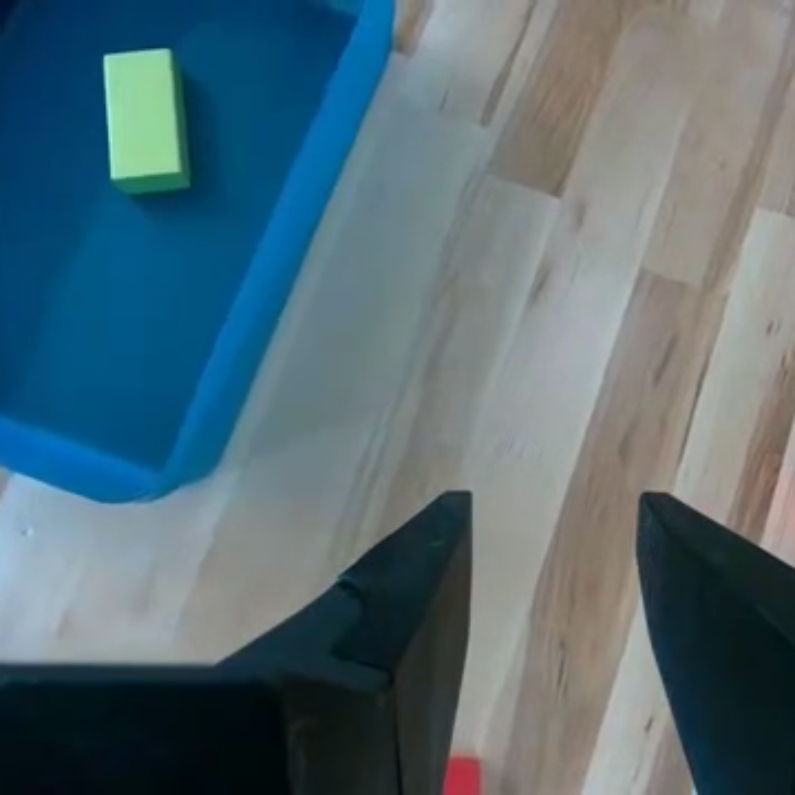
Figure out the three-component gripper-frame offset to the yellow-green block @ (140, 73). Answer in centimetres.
left: 17 centimetres, up: 9 centimetres, forward: 24 centimetres
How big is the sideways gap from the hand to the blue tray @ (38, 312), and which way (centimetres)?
left: 21 centimetres
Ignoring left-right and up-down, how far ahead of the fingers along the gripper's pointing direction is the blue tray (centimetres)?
21 centimetres
